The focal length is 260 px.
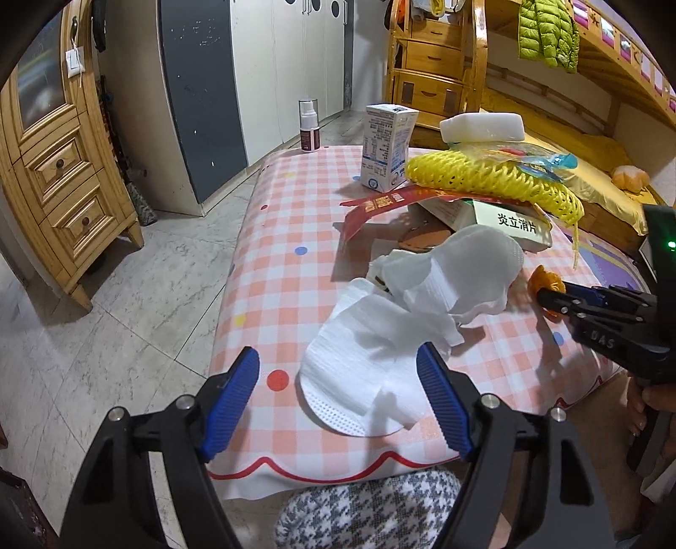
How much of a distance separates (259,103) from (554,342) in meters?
1.465

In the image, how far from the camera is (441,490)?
11.1 cm

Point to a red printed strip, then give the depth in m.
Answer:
(393, 201), 0.200 m

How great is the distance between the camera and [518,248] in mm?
125

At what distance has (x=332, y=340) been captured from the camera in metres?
0.152

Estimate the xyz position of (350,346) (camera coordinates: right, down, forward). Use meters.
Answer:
(0.007, 0.036, 0.152)

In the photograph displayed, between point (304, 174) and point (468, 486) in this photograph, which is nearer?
point (468, 486)

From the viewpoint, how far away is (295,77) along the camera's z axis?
4.048 ft

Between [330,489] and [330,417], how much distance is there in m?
0.046

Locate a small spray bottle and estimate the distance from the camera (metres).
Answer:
[309,127], 0.373 metres

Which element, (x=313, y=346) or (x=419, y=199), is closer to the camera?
(x=313, y=346)

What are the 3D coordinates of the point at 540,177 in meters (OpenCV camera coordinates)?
(0.159, -0.085, 0.144)

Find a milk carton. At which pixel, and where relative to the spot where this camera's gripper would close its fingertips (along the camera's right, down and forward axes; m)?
(389,146), offset (0.058, -0.190, 0.126)

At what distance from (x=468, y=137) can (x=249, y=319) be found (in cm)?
25.1

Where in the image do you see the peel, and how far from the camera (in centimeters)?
(545,281), 18.3 centimeters

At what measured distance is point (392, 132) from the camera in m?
0.244

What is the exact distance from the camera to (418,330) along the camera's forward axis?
15.2 centimetres

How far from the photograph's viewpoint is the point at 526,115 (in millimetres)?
1438

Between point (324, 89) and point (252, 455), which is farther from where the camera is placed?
point (324, 89)

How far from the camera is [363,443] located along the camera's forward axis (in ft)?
0.428

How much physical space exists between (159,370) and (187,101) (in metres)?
0.934
